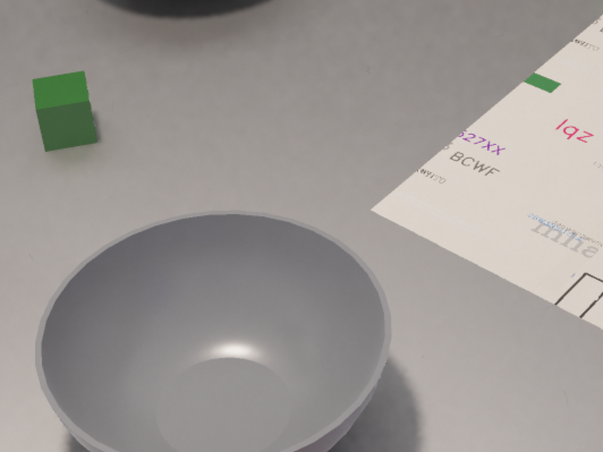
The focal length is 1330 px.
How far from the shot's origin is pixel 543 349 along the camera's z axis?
26.80 inches

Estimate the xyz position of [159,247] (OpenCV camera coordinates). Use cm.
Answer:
(-7.3, 1.1, 68.0)

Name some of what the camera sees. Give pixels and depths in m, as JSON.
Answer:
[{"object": "bowl", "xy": [214, 349], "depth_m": 0.685}, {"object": "block", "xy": [64, 111], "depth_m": 0.806}]

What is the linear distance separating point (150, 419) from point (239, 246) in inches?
3.96

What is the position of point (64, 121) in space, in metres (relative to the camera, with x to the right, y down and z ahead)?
(-0.146, -0.064, 0.811)

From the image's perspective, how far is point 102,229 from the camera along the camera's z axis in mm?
766

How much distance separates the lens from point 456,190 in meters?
0.776

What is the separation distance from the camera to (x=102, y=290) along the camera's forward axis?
2.185 feet

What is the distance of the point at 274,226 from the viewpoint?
0.675m

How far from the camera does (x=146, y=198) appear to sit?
0.785m

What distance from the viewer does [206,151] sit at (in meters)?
0.815

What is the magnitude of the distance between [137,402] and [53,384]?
5.8cm

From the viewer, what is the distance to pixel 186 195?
78.5 cm

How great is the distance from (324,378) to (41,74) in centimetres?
34.4
